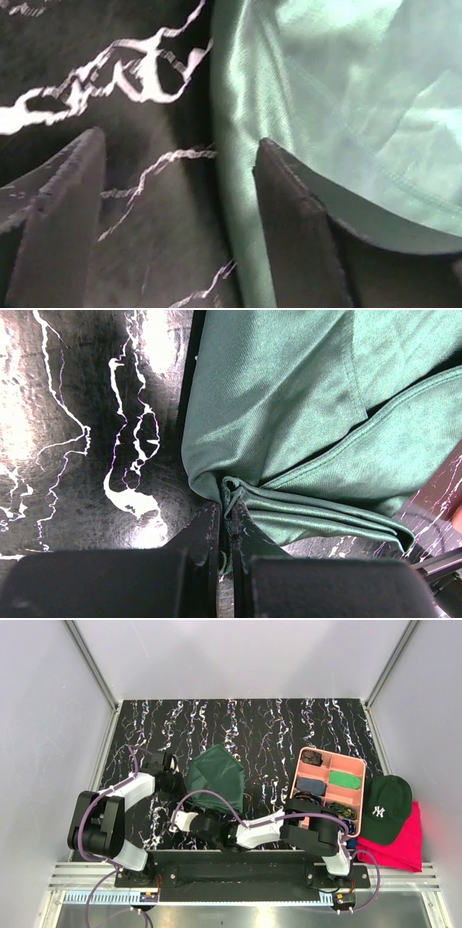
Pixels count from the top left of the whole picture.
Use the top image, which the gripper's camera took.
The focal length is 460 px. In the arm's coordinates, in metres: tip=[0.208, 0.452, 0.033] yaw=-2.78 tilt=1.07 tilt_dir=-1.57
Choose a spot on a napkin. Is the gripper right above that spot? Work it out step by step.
Napkin: at (375, 97)
Going straight down, the gripper lands at: (146, 145)
Error right in the picture: about 0.139 m
Error up in the picture: about 0.022 m
Picture right, in the arm's axes = (cos(yaw), sin(yaw)) = (cos(-2.78), sin(-2.78)) = (-0.935, -0.354)
Picture up, in the arm's axes = (-sin(yaw), cos(yaw)) = (0.354, -0.935)
Move = error right * picture right + error up * picture up = 0.139 * (-0.935, -0.354) + 0.022 * (0.354, -0.935) = (-0.122, -0.070) m
Goal = tip + move = (0.208, 0.452) + (-0.122, -0.070) = (0.086, 0.382) m
Distance to move = sqrt((-0.122)^2 + (-0.070)^2) = 0.141 m
Lined up (within 0.02 m)? 0.141 >= 0.02, so no
